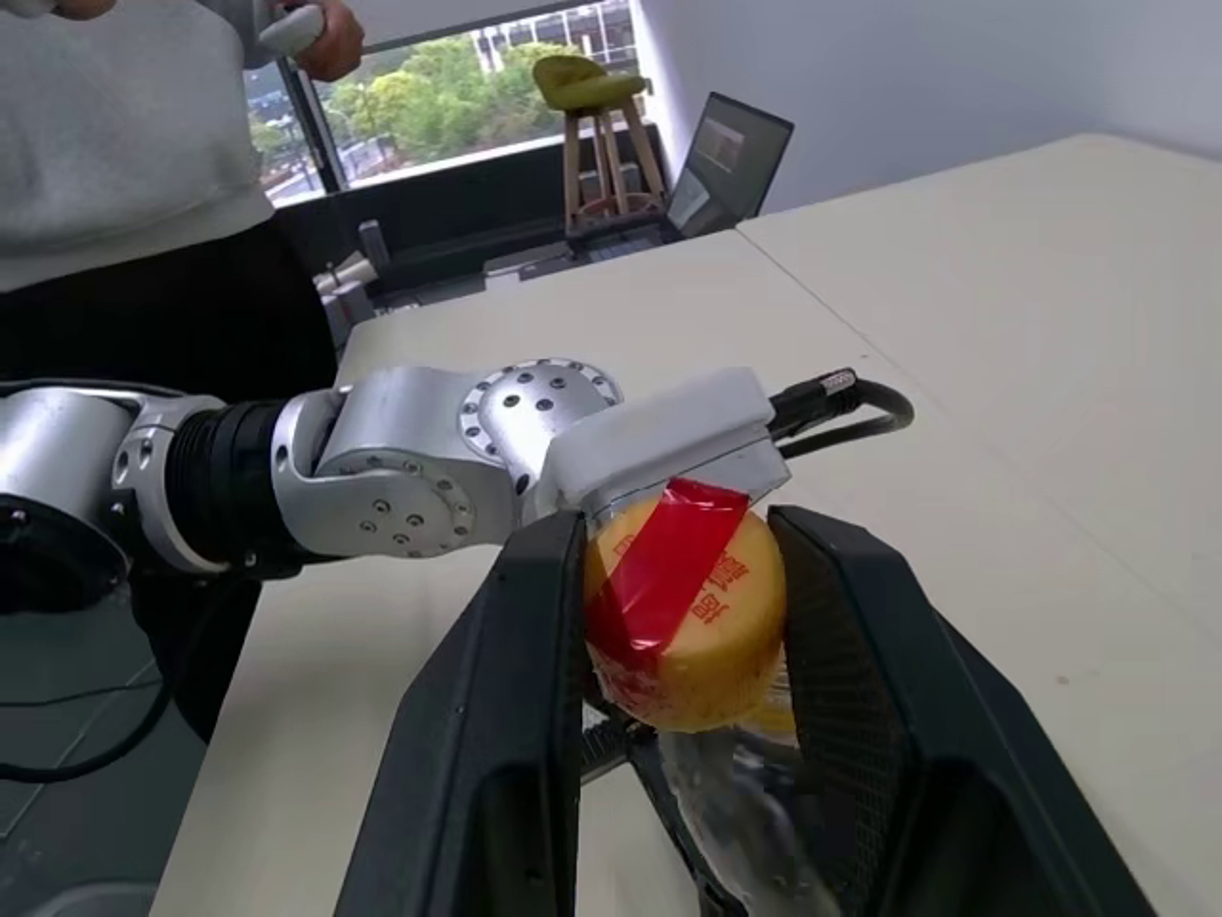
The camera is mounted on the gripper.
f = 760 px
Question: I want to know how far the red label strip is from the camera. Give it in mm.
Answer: 85 mm.

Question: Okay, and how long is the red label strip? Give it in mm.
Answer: 24 mm.

